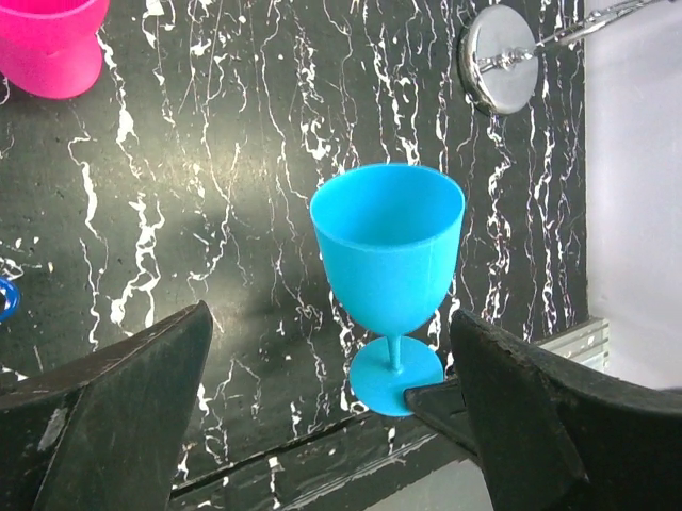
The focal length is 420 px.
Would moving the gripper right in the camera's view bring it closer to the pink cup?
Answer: no
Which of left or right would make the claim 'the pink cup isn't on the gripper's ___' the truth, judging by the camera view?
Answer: right
